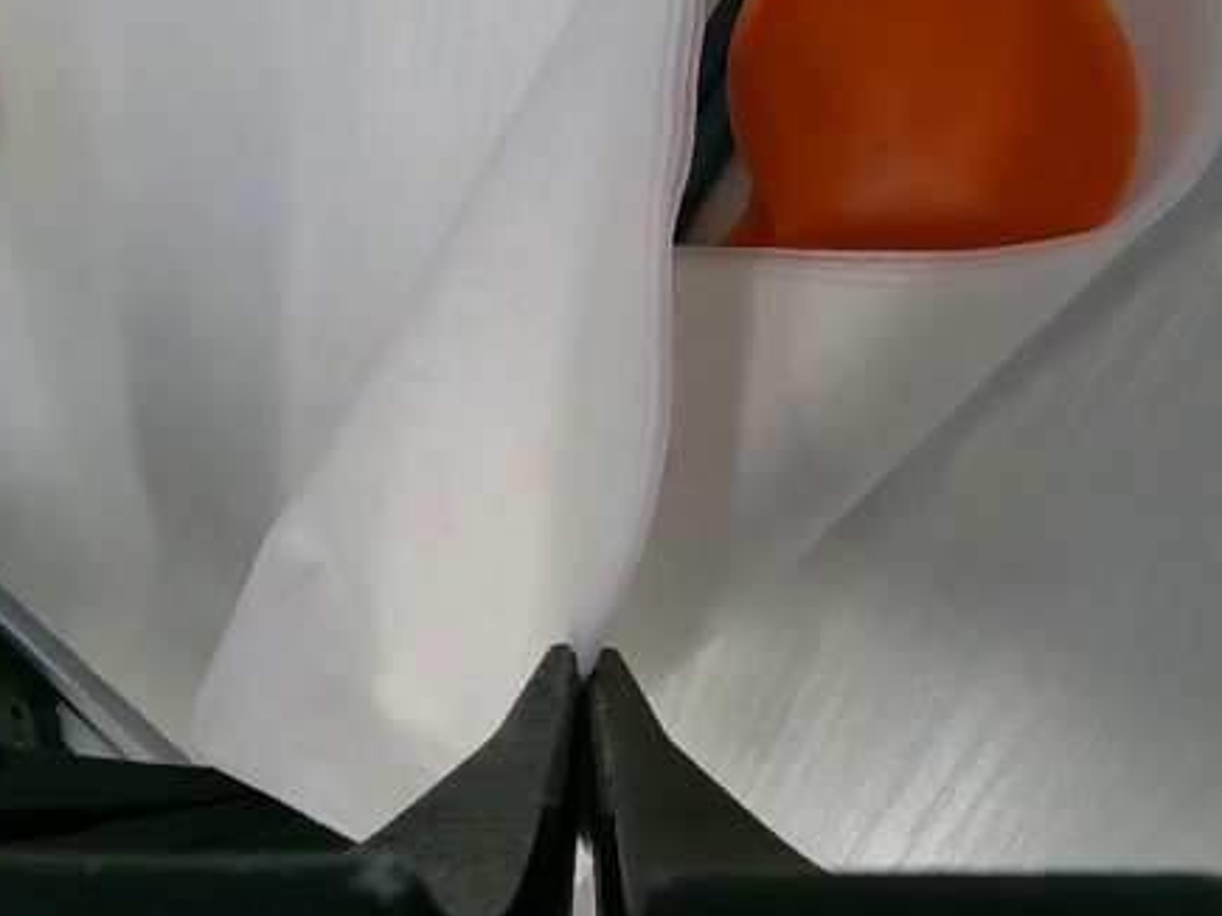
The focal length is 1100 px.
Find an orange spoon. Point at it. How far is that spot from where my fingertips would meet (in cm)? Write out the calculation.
Where the fingertips would meet: pixel (579, 671), depth ≈ 14.9 cm
Orange spoon: pixel (928, 74), depth ≈ 11.1 cm
Ahead = object depth - fingertip depth = 11.1 - 14.9 = -3.8 cm
Right of the fingertips ≈ 3.6 cm
Down from the fingertips ≈ -6.5 cm
Total distance = √(ahead² + right² + down²) = √((-3.8)² + 3.6² + (-6.5)²) = 8.3 cm
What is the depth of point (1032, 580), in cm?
14.0
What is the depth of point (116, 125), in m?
0.22
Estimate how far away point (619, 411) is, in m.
0.14
